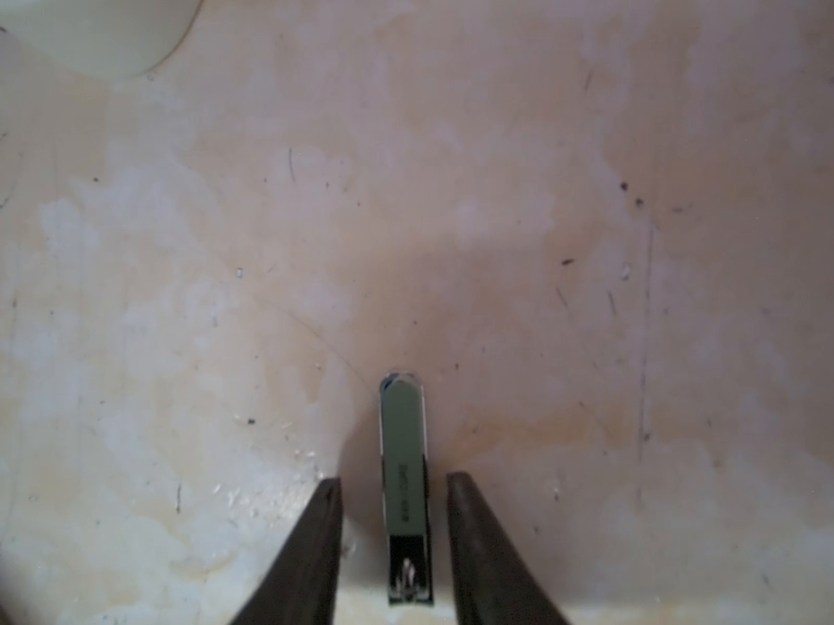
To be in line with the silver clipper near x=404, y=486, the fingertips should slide four millimetres right.
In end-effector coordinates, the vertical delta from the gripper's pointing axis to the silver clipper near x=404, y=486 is two millimetres up.
